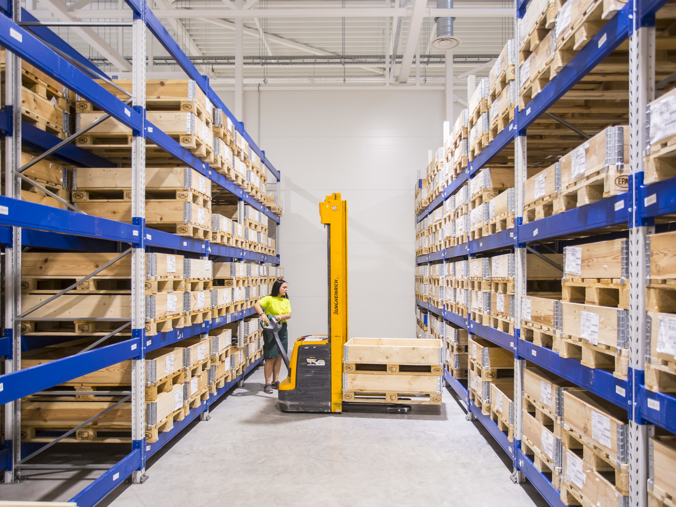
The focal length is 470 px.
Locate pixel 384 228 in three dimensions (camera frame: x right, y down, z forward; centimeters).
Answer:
(136, -74, 1391)

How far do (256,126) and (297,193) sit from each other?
7.68 ft

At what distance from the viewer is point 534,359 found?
4578 millimetres

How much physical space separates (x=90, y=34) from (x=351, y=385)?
9045 millimetres

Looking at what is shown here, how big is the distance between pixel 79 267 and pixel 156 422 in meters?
1.91

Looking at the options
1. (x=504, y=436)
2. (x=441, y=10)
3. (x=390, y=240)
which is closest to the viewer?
(x=504, y=436)

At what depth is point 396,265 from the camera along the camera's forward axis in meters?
13.8

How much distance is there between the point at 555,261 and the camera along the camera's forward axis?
651 cm

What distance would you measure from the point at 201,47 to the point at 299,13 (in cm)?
542

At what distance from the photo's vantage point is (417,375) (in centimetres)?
739

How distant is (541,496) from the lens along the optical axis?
4727 mm

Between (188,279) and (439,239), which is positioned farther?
(439,239)

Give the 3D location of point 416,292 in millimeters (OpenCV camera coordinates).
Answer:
(2235, 1104, 13464)

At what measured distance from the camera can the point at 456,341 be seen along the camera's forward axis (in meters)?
8.67

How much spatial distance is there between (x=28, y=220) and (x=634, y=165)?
13.2 ft

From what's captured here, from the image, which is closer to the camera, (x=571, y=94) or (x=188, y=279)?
(x=571, y=94)

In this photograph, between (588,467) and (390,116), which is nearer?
(588,467)

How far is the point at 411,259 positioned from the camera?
13.8 m

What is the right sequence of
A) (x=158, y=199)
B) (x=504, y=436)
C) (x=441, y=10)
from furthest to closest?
(x=441, y=10) → (x=158, y=199) → (x=504, y=436)

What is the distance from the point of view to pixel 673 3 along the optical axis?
9.92ft

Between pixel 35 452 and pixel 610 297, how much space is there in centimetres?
543

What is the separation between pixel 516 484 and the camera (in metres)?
5.02

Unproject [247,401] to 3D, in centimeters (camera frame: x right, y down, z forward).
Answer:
(-160, 262, 840)
